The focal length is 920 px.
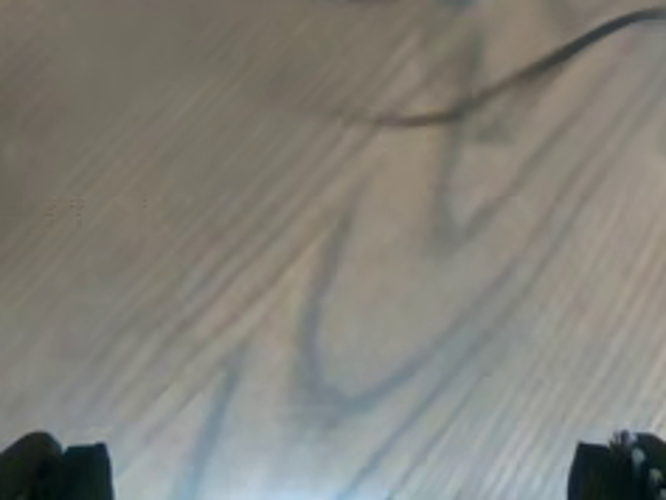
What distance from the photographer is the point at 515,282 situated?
43.2 cm

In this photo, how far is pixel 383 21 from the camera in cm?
44.2

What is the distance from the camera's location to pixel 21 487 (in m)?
0.09

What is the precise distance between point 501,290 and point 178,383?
0.15m

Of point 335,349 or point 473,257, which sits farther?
point 473,257

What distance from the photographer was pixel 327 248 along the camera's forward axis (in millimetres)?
411

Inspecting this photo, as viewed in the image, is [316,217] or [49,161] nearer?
[49,161]

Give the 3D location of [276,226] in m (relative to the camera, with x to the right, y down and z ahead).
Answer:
(-0.025, -0.011, 0.407)

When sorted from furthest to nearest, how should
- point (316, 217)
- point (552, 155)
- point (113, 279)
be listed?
point (552, 155), point (316, 217), point (113, 279)

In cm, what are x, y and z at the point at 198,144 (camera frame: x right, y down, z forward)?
(-6.0, -4.7, 40.5)

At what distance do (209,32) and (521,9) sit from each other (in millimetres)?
164

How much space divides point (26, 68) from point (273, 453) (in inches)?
7.68

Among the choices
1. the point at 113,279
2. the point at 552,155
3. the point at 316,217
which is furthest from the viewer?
the point at 552,155

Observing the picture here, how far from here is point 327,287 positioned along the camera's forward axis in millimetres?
407

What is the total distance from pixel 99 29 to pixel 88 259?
4.13 inches

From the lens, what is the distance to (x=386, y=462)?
1.309ft

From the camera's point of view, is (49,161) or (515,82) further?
(515,82)

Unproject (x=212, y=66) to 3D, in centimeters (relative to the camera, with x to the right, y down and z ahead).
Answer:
(-5.5, -8.5, 41.4)

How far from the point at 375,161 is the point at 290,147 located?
0.04 metres

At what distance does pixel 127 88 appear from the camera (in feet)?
1.32

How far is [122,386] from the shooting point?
376mm

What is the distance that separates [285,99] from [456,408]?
0.523ft

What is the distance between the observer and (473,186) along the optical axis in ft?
1.43
